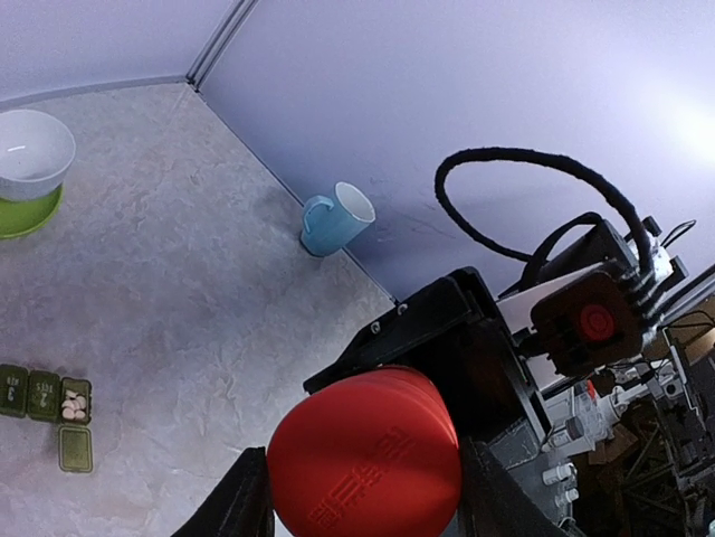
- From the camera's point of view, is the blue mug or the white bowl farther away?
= blue mug
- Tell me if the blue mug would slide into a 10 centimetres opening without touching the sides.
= no
